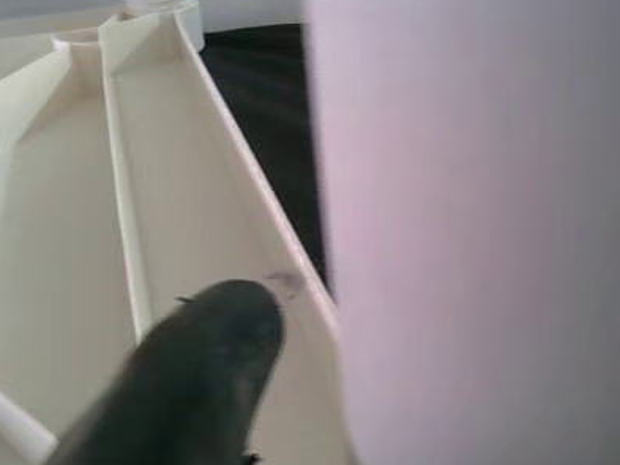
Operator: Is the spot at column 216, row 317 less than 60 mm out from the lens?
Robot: no
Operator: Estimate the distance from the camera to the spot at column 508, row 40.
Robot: 43 mm
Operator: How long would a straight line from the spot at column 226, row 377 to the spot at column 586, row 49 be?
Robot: 55 mm
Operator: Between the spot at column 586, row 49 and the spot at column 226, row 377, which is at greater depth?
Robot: the spot at column 226, row 377
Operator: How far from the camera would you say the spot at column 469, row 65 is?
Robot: 46 mm
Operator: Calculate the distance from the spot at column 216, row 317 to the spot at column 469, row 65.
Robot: 53 mm
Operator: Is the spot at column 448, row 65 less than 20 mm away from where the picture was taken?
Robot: no
